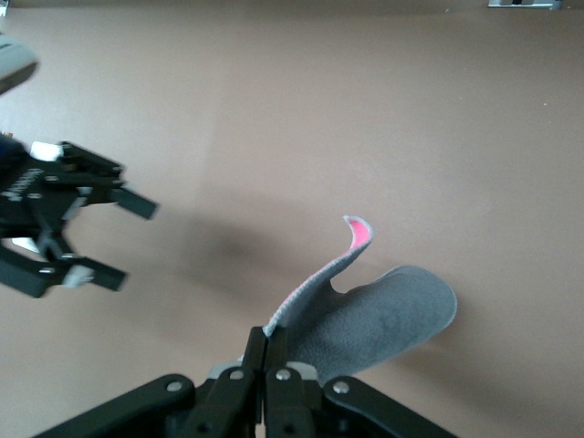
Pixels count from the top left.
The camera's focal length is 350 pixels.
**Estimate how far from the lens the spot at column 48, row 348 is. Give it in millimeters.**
750 mm

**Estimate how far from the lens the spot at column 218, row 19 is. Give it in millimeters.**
639 mm

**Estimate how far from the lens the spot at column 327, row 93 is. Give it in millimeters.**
544 mm

